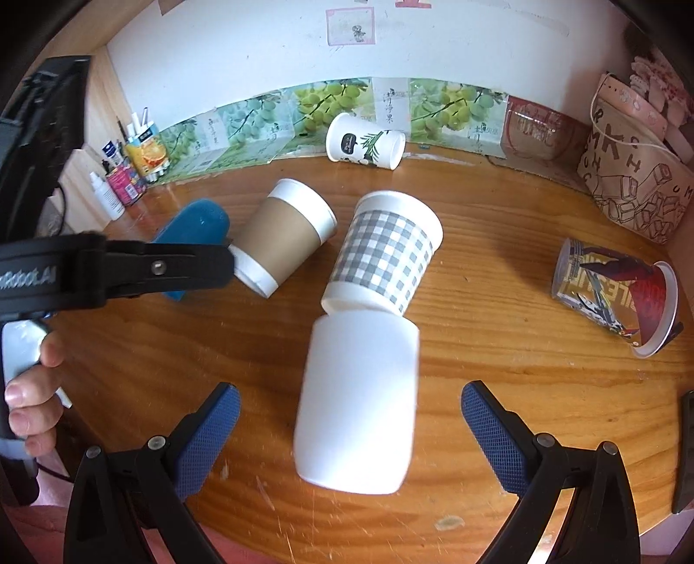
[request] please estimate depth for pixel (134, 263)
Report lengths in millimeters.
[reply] approximately 64 millimeters
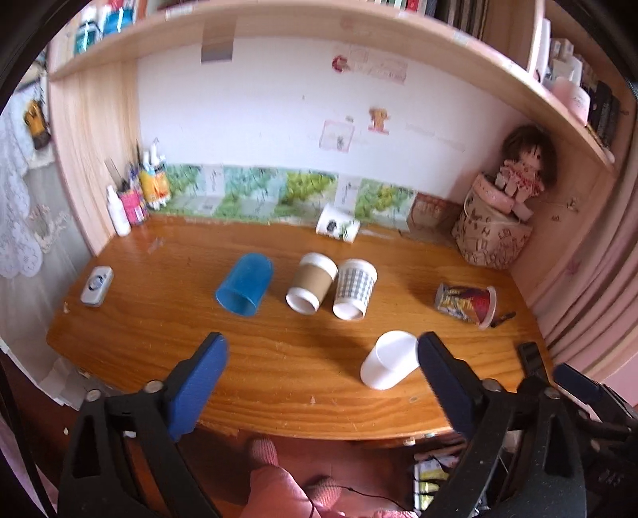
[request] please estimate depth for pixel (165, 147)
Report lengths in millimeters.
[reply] approximately 515 millimeters
